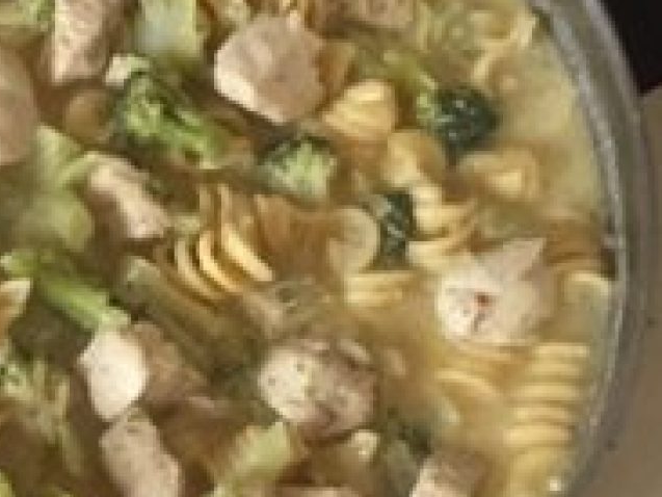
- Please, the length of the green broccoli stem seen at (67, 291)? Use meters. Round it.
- 0.03 meters
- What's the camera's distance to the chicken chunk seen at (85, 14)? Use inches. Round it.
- 35 inches
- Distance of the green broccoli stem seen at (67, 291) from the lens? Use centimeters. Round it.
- 88 centimeters
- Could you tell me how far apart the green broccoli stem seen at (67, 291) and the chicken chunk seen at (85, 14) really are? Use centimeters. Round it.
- 7 centimeters
